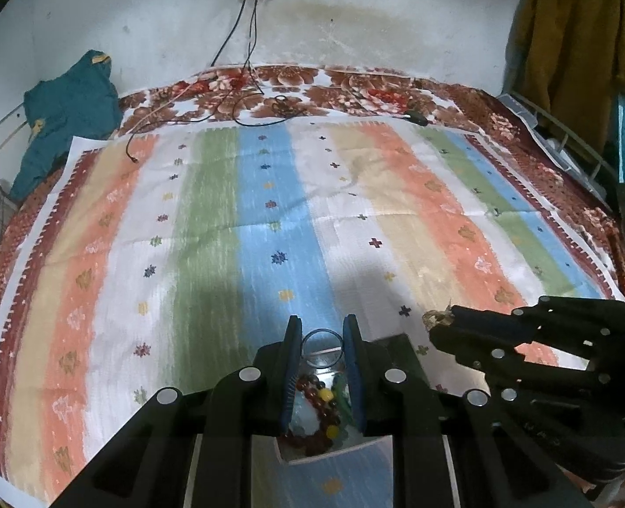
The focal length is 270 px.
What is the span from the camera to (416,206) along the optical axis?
46.5 centimetres

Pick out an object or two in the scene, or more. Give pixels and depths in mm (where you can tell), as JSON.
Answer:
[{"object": "thin blue ring", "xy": [322, 348]}, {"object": "open box", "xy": [405, 343], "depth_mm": 233}, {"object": "brown bead bracelet", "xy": [317, 409]}, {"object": "teal garment", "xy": [66, 109]}, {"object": "striped bedspread", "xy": [211, 215], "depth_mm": 415}]

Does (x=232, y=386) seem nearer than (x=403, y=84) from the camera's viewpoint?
Yes

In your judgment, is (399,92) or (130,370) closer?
(130,370)

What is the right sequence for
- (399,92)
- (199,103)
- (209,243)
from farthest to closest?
(399,92) → (199,103) → (209,243)

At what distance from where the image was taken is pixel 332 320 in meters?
0.316

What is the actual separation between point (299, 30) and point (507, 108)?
3.156 feet

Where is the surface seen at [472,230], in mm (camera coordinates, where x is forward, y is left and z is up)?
(441, -297, 45)

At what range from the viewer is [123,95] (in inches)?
27.74

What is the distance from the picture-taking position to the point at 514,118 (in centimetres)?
84.4

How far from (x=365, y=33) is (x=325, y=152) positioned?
66.1 centimetres

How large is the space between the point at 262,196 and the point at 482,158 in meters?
0.668

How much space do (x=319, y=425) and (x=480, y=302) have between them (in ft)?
0.933

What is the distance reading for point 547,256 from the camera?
1.365 feet

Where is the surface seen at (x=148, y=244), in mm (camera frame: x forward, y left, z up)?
(364, 254, 16)

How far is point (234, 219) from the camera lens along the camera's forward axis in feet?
1.353

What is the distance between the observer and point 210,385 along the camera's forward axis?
0.245 meters

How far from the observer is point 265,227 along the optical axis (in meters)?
0.404
